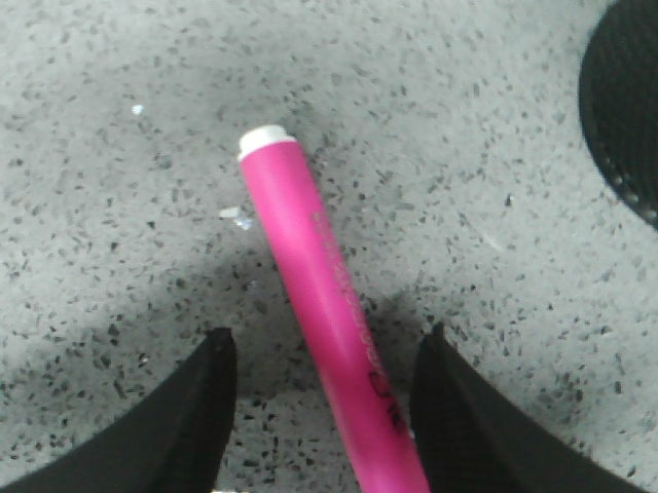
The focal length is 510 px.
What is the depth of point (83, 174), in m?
0.128
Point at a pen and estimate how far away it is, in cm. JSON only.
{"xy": [375, 435], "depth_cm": 11.2}
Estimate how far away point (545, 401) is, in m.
0.130
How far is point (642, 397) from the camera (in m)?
0.132
